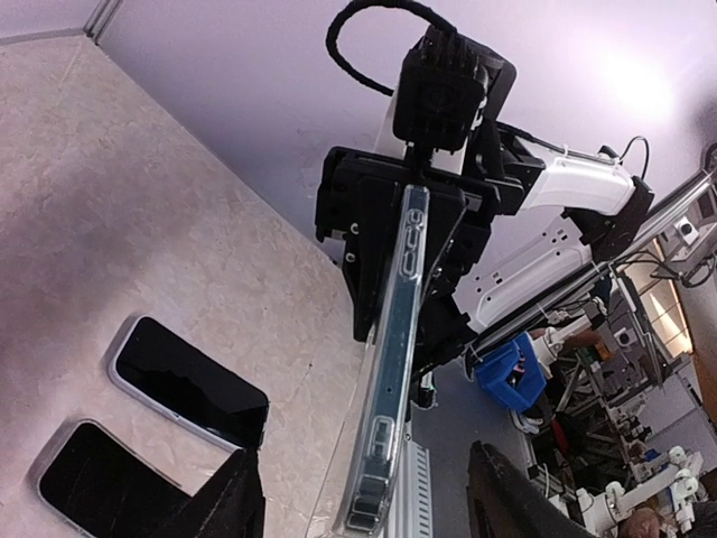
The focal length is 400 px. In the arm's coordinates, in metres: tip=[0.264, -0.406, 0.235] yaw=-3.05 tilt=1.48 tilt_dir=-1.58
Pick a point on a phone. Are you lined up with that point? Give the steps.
Phone: at (160, 369)
Spot straight below the gripper: (364, 465)
Gap right in the picture ≈ -0.022 m
Gap up in the picture ≈ 0.150 m
Picture right, in the arm's axes = (cos(yaw), sin(yaw)) = (cos(-3.05), sin(-3.05)) = (-0.996, -0.091)
Picture up, in the arm's axes = (-sin(yaw), cos(yaw)) = (0.091, -0.996)
Move = gap right · picture right + gap up · picture up = -0.022 · (-0.996, -0.091) + 0.150 · (0.091, -0.996) = (0.036, -0.147) m
New position = tip + move = (0.264, -0.406) + (0.036, -0.147) = (0.300, -0.553) m
Length of the move = √(0.036² + (-0.147)²) = 0.151 m
Lined up (within 0.02 m)? 0.151 ≥ 0.02, so no
